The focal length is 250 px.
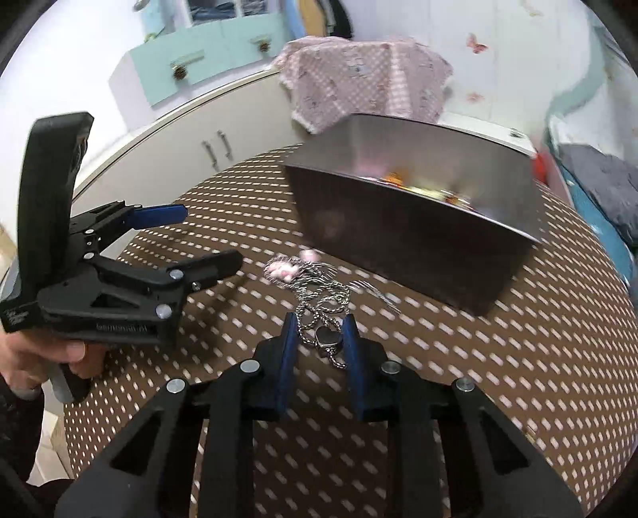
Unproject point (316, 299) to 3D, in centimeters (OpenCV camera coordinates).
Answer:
(-0.1, 2.3, 14.6)

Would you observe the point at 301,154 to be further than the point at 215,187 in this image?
No

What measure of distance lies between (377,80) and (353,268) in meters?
0.841

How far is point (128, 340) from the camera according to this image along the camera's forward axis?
0.274 ft

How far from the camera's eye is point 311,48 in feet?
2.310

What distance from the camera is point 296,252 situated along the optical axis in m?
0.176

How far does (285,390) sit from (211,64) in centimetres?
99.4

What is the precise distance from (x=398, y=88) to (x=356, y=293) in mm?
814

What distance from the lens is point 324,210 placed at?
0.453ft

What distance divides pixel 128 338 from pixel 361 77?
0.961 metres

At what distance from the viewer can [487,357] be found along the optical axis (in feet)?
0.339

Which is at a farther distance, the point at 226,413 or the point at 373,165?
the point at 373,165

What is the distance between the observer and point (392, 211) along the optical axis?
0.354ft

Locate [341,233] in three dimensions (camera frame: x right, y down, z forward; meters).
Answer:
(0.014, -0.016, 0.144)

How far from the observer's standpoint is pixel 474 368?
102 mm

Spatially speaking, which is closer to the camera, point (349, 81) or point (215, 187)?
point (215, 187)

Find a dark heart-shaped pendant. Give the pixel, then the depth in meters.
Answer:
[329, 338], 0.123 meters

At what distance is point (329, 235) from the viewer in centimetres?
15.3
